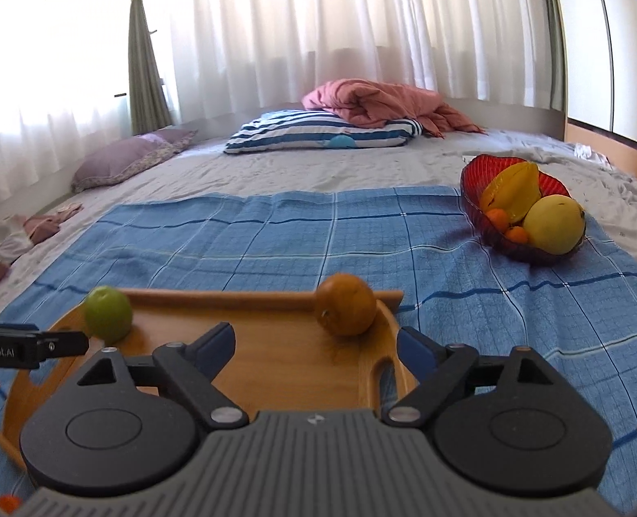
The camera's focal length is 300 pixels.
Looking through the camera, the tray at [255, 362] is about 24.1 cm away.
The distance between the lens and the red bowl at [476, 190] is 40.6 cm.
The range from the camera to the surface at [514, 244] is 32.3 cm.
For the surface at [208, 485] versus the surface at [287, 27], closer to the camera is the surface at [208, 485].
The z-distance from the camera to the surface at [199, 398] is 6.2 cm.
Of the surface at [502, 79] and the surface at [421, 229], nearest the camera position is the surface at [421, 229].
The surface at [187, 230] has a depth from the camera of 47.8 cm.
